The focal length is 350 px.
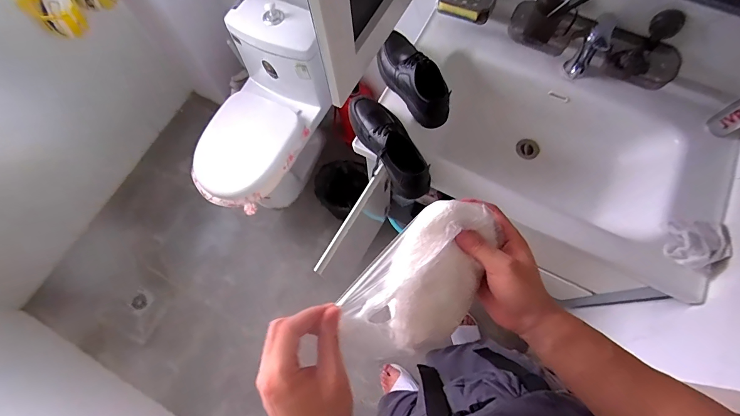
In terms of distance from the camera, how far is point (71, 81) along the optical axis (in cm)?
149.8

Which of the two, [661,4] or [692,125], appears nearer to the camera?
[661,4]

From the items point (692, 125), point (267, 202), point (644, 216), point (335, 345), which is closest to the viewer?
point (335, 345)

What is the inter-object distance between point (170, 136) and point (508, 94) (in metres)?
1.70

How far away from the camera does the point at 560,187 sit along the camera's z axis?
1.07 meters

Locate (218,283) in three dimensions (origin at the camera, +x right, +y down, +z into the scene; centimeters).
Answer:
(-65.7, 32.8, 152.8)

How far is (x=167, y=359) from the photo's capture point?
1.40 m

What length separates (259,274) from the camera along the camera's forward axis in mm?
1473

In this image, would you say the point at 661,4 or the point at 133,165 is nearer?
the point at 661,4

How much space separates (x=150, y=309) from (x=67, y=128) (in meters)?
0.88

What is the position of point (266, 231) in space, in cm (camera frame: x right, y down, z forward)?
(-45.5, 10.4, 155.2)

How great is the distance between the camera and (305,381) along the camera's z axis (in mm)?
297

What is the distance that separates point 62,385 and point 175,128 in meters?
1.25

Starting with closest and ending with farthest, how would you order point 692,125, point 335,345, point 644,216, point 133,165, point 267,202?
point 335,345 → point 692,125 → point 644,216 → point 267,202 → point 133,165

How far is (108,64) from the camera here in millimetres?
1580

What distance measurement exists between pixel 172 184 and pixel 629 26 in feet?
6.48

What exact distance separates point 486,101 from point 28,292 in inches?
74.98

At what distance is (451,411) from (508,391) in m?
0.09

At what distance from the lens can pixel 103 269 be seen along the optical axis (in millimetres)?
1544

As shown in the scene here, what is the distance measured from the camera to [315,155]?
1.65m

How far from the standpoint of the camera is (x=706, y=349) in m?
0.73

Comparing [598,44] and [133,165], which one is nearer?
[598,44]

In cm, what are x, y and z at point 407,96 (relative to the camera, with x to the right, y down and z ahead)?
(9.1, -27.1, 85.6)
